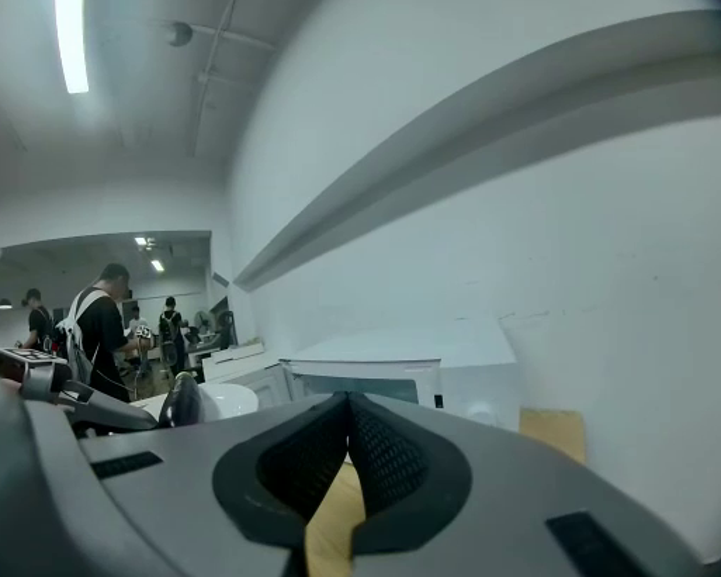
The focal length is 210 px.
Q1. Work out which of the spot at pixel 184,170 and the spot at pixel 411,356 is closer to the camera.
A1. The spot at pixel 411,356

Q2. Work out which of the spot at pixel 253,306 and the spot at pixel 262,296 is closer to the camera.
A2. The spot at pixel 262,296

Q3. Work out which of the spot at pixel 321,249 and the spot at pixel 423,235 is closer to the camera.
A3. The spot at pixel 423,235

